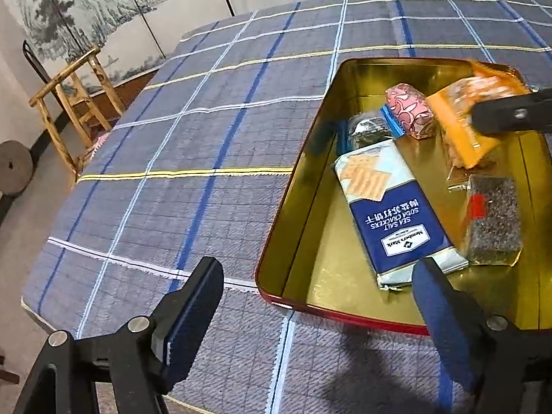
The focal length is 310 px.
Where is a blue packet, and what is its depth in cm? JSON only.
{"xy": [398, 225], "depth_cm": 19.8}
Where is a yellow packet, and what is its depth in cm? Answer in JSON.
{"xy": [451, 103], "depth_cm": 17.0}
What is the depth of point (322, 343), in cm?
17.6
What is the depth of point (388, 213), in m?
0.205
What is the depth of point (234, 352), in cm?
18.1
